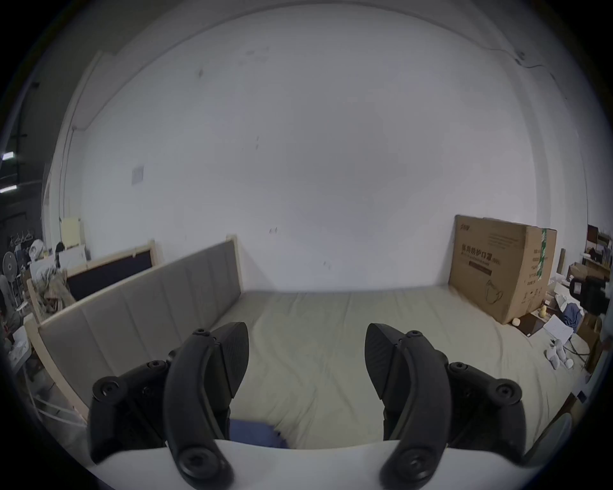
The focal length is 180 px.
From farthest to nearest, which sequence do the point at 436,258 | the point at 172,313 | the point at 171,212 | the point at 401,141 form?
the point at 171,212 > the point at 436,258 > the point at 401,141 > the point at 172,313

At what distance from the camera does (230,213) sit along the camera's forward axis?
1132 millimetres

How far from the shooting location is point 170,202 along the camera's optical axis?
1154mm

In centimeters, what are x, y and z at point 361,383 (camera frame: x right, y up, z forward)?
(17.1, -42.9, 44.1)

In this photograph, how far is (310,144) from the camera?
999 millimetres

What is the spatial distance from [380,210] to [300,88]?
980mm

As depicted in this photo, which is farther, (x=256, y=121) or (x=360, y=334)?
(x=256, y=121)

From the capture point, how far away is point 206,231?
1.173 metres

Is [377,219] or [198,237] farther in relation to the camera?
[198,237]

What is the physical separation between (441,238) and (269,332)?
1.210m

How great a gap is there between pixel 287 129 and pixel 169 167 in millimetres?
998

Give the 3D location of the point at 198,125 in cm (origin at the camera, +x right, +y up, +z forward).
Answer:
(-81.9, 91.1, 101.8)

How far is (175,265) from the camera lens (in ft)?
1.950

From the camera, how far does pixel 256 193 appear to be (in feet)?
3.582

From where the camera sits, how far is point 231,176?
1082 mm

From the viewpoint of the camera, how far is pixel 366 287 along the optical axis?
113.4cm

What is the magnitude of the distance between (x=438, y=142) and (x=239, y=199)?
141.7cm

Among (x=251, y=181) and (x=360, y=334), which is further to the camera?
(x=251, y=181)

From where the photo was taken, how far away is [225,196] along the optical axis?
111.3 centimetres

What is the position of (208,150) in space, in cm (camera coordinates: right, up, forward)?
(-70.4, 68.1, 105.5)

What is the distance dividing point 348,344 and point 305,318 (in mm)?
269

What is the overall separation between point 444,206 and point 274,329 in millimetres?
1282

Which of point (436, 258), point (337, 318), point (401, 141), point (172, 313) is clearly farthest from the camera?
point (436, 258)
